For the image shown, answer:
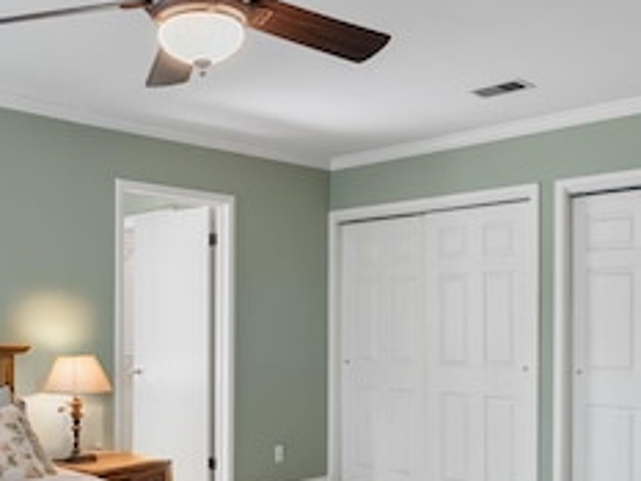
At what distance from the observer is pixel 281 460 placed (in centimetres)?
615

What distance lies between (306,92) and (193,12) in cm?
238

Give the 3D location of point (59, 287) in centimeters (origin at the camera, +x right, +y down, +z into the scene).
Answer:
(-147, 27, 483)

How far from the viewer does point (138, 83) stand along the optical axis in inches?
179

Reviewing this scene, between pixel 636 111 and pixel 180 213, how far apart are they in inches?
114

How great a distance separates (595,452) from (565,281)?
3.35 feet

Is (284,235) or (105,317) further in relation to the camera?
(284,235)

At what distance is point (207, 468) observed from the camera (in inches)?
227

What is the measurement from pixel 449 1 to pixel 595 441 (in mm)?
2972

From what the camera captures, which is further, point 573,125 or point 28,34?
point 573,125

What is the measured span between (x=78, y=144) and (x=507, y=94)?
239cm

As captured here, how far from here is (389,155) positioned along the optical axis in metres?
6.31

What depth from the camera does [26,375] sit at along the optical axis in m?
4.63

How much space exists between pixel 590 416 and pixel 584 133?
1666mm

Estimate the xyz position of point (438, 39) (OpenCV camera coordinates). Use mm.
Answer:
(497, -864, 4018)

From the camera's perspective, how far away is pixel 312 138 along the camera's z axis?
19.6 ft

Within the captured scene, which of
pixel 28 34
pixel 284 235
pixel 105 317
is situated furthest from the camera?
pixel 284 235

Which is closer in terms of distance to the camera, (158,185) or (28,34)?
(28,34)

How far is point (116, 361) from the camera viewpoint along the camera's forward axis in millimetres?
5056

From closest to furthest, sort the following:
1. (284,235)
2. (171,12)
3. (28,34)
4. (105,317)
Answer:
1. (171,12)
2. (28,34)
3. (105,317)
4. (284,235)

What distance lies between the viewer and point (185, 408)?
5892mm

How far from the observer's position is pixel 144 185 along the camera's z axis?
17.6 ft

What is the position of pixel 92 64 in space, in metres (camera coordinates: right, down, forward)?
(-1.10, -0.83, 4.20)
